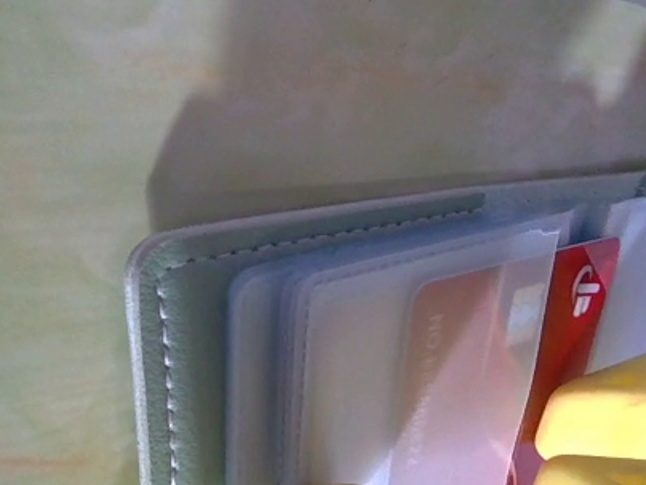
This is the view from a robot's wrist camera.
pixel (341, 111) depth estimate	0.084 meters
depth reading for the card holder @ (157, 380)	0.078 meters
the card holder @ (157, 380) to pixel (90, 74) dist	0.037 meters
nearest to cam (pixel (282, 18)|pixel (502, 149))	Pixel (282, 18)
